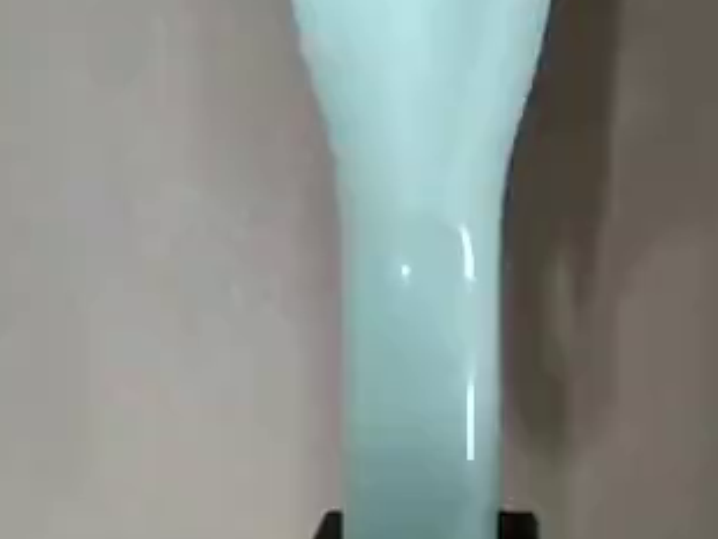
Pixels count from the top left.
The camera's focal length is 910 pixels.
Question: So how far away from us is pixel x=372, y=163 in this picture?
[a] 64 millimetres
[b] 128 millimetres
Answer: b

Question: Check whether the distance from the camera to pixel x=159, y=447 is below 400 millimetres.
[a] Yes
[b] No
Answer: a

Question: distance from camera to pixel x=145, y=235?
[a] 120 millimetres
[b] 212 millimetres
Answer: b

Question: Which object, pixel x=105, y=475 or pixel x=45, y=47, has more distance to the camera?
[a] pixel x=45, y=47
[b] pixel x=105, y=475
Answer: b

